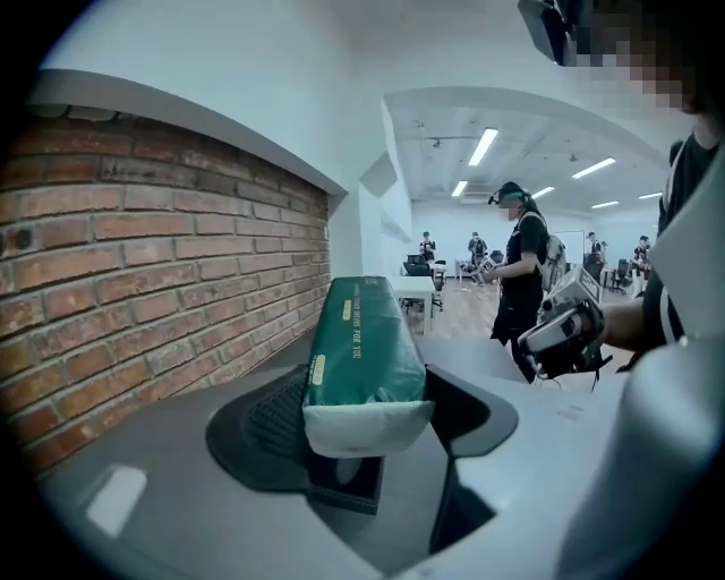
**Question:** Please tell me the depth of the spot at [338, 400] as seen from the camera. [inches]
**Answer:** That's 2.7 in.

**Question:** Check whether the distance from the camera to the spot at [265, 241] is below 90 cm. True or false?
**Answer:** True

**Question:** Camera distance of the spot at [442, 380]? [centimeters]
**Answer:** Estimated at 7.0 cm.

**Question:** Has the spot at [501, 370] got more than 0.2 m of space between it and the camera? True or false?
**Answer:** True

